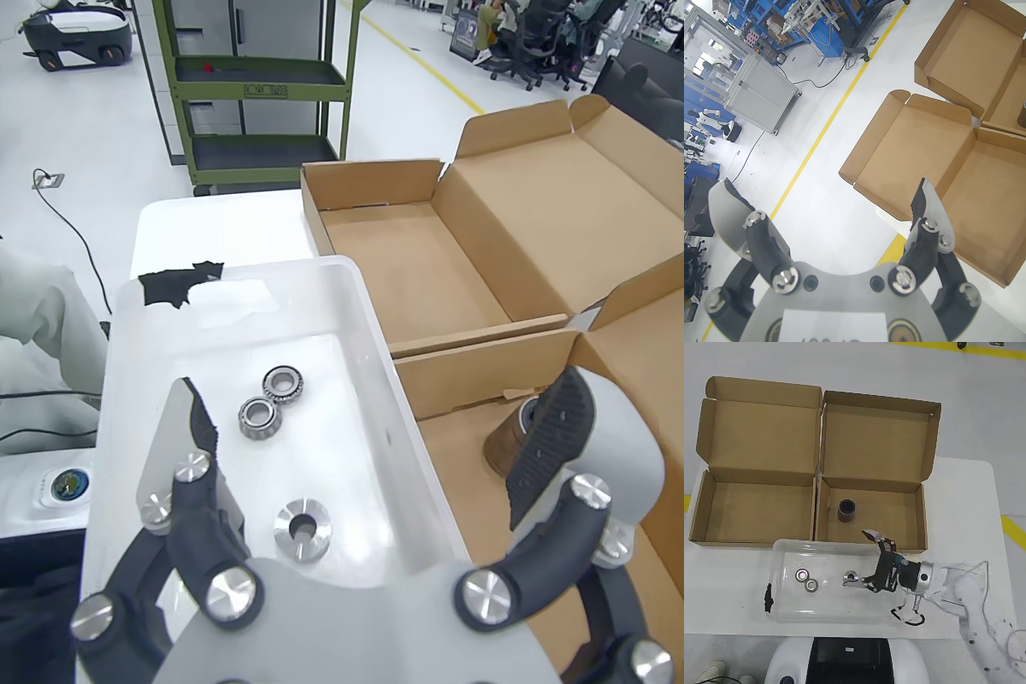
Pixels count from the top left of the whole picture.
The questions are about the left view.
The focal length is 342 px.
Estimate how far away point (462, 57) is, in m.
3.00
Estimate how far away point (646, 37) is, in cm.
220.6
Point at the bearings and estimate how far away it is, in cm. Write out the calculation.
Pixel: (259, 415)
Edges: (238, 419), (281, 419)
Size in the image = 281 - 238 = 43 px
Actual size ≈ 3.7 cm
Depth = focal length · actual size / size in the image = 342 · 3.7 / 43 = 29.4 cm
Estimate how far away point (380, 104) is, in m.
2.12
